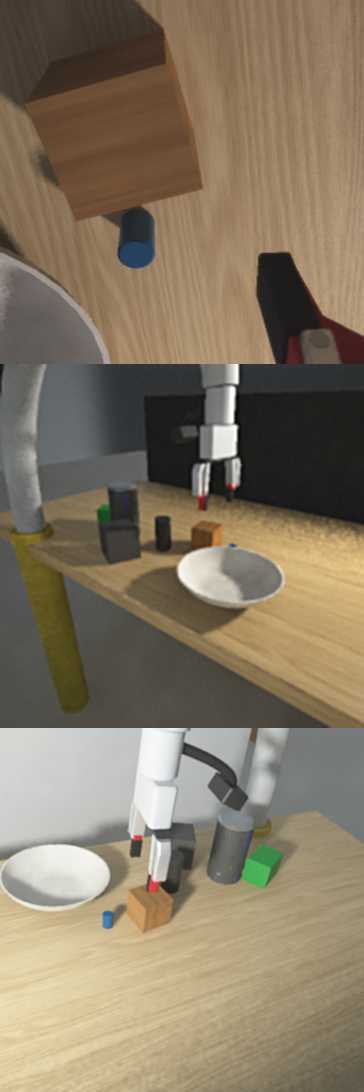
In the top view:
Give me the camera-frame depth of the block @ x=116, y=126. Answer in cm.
Around 17.4 centimeters
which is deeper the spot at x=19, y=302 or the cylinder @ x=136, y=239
The spot at x=19, y=302
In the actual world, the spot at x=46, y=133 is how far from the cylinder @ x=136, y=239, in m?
Around 0.075 meters
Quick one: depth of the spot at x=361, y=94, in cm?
Around 22.7 centimeters
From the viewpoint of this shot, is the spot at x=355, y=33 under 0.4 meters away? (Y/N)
Y
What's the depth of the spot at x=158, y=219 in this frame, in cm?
Around 25.5 centimeters
